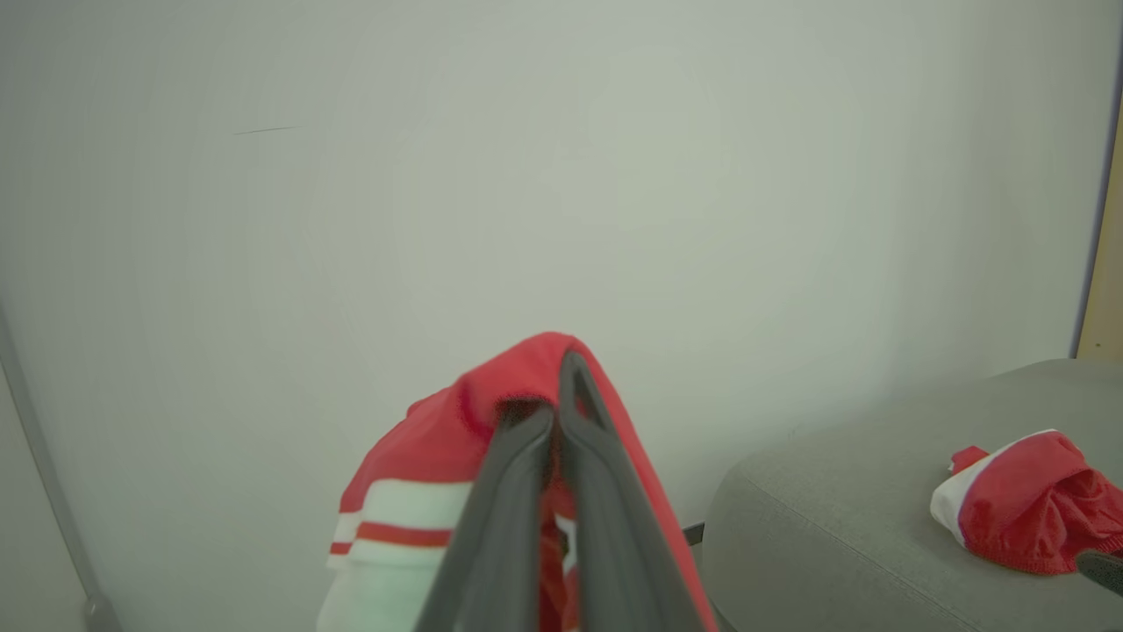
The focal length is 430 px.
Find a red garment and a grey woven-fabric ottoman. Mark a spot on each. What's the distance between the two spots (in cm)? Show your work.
Red garment: pixel (1027, 506), depth ≈ 38.5 cm
Grey woven-fabric ottoman: pixel (832, 556), depth ≈ 51.1 cm
Difference across the image ≈ 15.8 cm
Depth difference = 51.1 - 38.5 = 12.6 cm
Total distance = √(difference across the image² + depth difference²) = √(15.8² + 12.6²) = 20.2 cm
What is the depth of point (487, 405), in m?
0.088
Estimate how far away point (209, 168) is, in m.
0.590
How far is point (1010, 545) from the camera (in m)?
0.397
